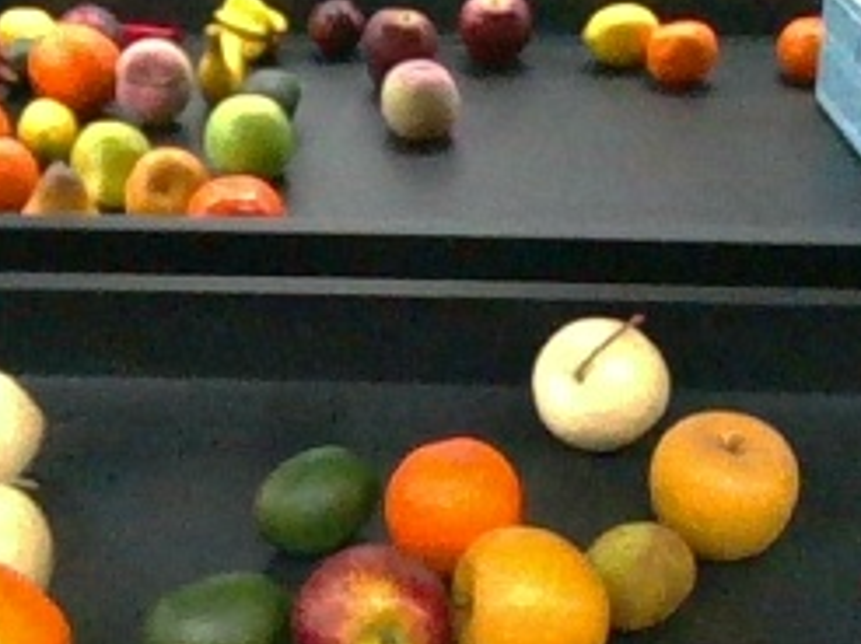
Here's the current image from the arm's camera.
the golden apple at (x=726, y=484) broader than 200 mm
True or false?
false
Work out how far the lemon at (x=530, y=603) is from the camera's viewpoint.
687 mm.
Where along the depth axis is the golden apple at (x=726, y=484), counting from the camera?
Roughly 785 mm.
